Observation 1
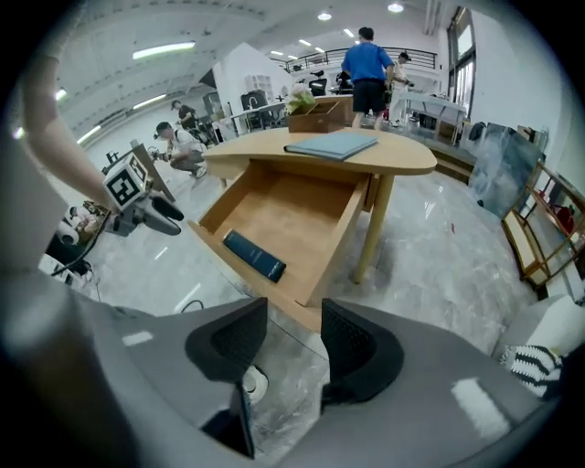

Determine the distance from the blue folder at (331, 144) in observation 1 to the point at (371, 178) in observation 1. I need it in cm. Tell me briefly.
~10.8 cm
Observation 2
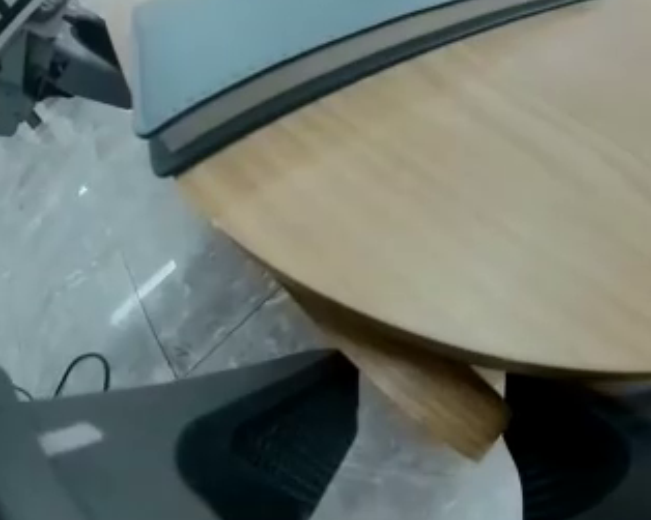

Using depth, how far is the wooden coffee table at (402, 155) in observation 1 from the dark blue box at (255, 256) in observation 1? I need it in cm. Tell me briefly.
roughly 37.5 cm
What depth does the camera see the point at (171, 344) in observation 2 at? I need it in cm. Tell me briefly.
Close to 57.7 cm.
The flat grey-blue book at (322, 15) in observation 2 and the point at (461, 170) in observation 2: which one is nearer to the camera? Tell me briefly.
The point at (461, 170) in observation 2, I think.
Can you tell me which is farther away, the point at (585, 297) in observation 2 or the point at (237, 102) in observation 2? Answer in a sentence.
The point at (237, 102) in observation 2 is deeper.
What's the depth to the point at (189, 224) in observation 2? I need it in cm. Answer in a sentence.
It's 69.3 cm away.
